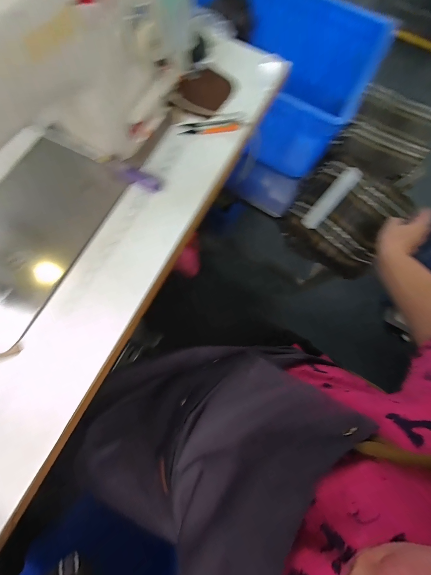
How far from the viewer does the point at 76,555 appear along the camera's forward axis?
464 millimetres

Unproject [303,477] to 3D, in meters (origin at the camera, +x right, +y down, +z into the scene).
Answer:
(0.068, 0.148, 0.200)

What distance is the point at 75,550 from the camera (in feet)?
1.544

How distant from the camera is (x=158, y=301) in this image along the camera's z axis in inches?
26.03

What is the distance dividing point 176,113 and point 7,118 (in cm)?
27.6

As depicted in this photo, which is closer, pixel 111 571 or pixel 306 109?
pixel 111 571

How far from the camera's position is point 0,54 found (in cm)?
22.0

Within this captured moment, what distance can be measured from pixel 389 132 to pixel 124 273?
731 millimetres

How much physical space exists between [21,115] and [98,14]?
13.8 centimetres

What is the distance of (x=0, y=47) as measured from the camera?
0.218m

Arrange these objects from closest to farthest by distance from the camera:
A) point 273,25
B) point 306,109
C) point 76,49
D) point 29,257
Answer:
point 76,49 → point 29,257 → point 306,109 → point 273,25

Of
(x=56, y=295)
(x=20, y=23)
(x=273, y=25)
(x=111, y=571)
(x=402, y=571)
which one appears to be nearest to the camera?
(x=402, y=571)

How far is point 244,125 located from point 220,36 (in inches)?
7.73

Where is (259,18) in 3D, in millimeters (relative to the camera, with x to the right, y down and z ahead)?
(118, -733, 683)

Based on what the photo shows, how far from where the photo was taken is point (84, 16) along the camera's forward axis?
26.2 centimetres

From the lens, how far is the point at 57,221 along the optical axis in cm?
42.3

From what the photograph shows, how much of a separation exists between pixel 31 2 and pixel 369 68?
0.648 metres

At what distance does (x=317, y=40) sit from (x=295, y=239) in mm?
511

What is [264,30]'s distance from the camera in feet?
2.291

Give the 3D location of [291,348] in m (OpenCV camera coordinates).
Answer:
(0.142, 0.114, 0.477)

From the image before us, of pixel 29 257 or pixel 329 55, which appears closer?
pixel 29 257

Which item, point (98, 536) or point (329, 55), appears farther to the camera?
point (329, 55)

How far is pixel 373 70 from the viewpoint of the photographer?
0.554 m
